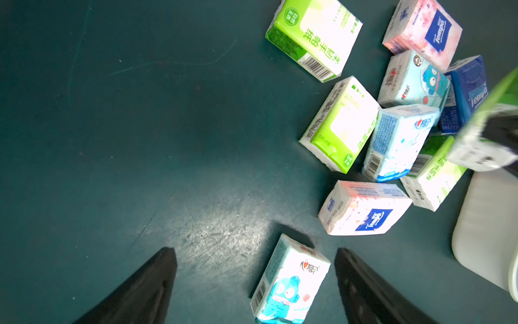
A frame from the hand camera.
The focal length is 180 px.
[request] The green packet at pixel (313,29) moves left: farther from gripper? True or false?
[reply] false
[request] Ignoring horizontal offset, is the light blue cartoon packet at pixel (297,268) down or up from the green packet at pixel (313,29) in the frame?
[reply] down
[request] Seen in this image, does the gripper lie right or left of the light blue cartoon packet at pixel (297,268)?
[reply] left
